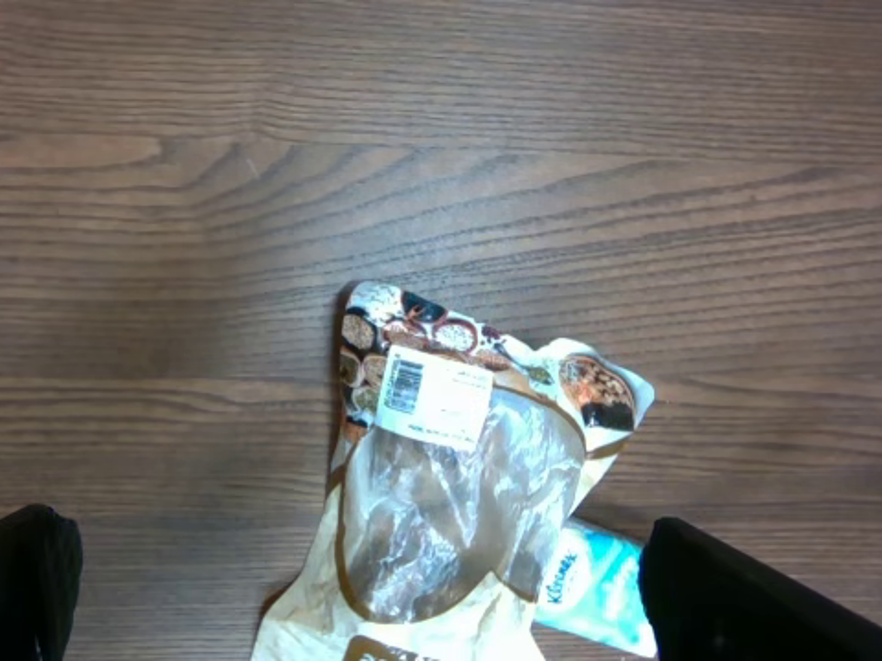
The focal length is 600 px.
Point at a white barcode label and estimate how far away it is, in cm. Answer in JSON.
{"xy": [436, 388], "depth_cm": 27.1}
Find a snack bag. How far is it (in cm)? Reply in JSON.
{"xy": [489, 425], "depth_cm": 27.2}
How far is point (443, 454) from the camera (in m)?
0.276
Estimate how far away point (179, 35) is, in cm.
29.9
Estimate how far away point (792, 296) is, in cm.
33.8
